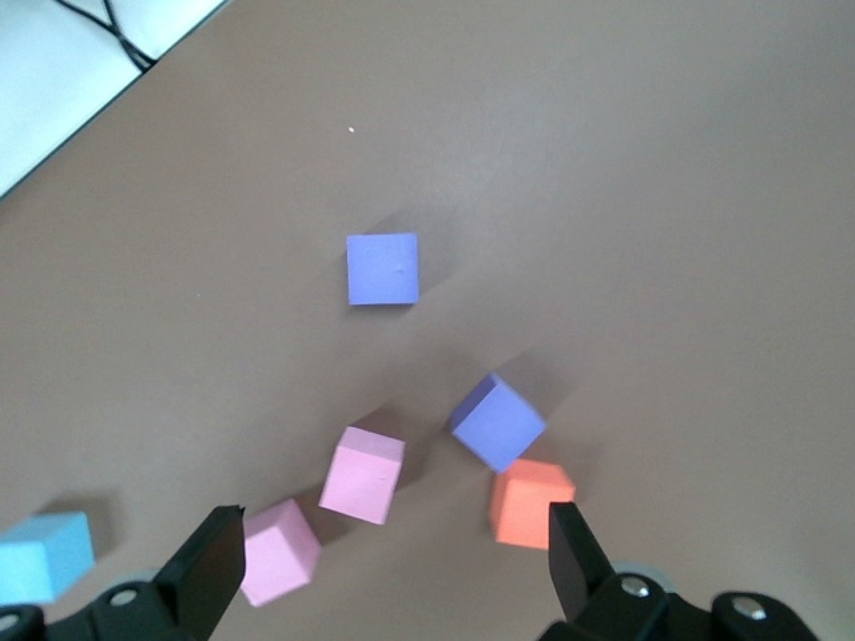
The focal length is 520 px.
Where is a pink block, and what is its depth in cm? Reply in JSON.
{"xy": [361, 484], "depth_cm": 47.0}
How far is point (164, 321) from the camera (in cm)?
51.4
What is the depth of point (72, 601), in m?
0.55
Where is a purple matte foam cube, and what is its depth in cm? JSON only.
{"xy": [494, 421], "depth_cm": 46.3}
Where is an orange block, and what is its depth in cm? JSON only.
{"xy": [527, 486], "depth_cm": 46.9}
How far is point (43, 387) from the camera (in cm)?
52.5
